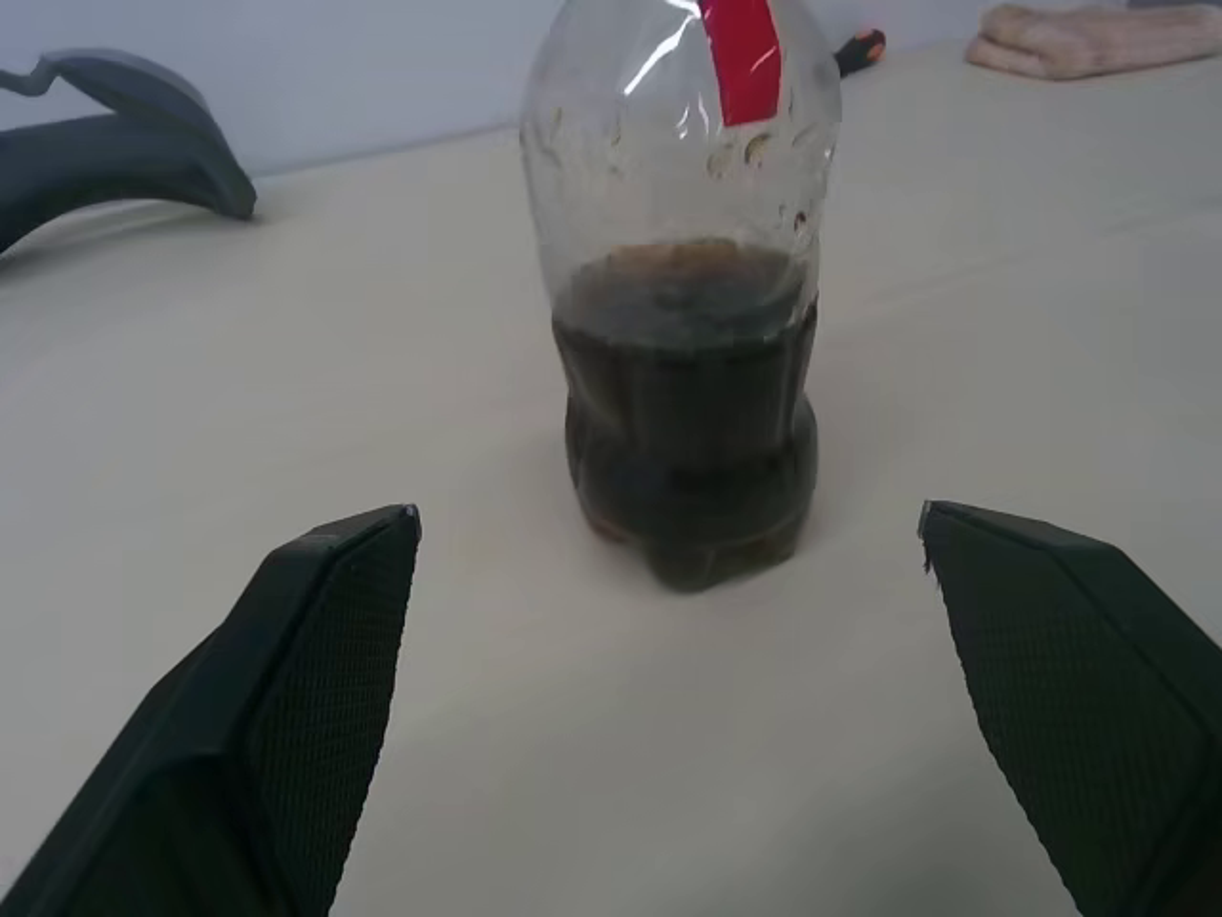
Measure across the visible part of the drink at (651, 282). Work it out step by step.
Physical size ≈ 5.7 cm
Edge pixels: (545, 282), (816, 282)
Apparent size = 816 - 545 = 271 px
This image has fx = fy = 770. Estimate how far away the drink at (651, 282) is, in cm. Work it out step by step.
Distance = focal length * physical size / apparent size = 770 * 5.7 / 271 = 16.2 cm
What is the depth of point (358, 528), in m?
0.086
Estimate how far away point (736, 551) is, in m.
0.184
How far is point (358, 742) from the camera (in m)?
0.078
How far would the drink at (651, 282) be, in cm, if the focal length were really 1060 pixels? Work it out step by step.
Distance = focal length * physical size / apparent size = 1060 * 5.7 / 271 = 22.3 cm
